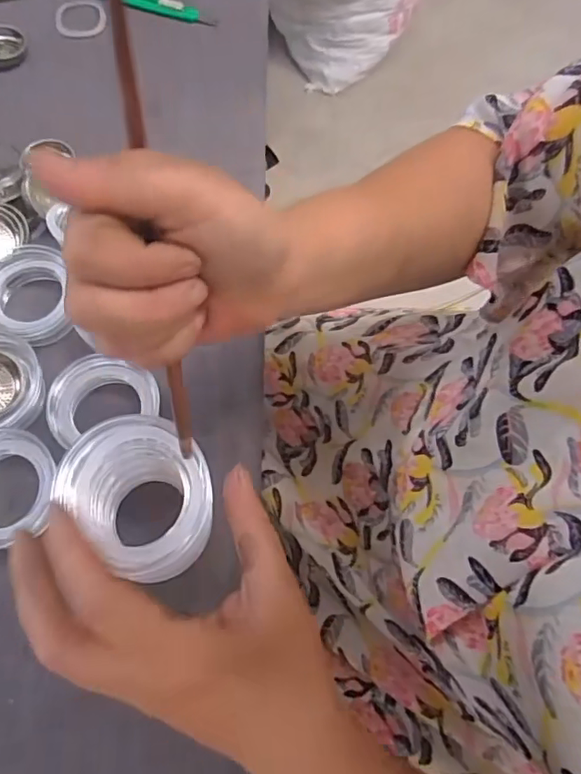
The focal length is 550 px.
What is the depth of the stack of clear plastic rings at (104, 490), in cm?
28.3
